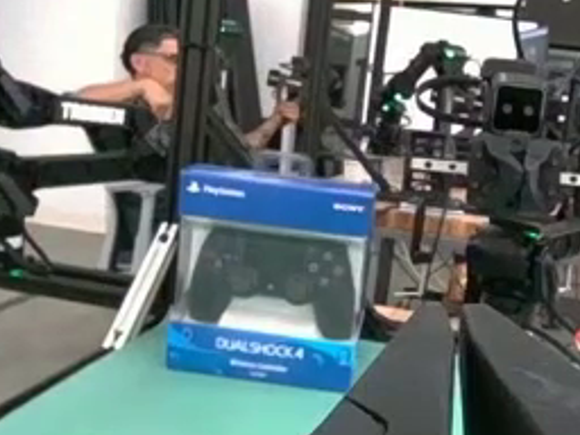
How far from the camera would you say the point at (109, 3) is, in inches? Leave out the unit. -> 184.3
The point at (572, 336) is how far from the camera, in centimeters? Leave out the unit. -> 78.2
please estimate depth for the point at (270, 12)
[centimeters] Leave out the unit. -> 407.6
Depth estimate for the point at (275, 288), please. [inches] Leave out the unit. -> 27.6
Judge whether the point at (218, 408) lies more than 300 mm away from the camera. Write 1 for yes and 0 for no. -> 1
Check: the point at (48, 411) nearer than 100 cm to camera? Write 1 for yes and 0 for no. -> 1
